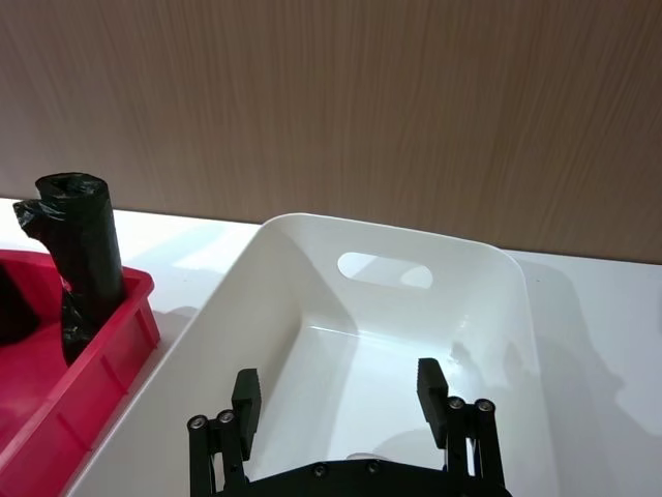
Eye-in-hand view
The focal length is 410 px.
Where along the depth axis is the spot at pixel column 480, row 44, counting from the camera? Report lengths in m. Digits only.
0.353
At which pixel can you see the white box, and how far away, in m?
column 309, row 237, 0.334 m
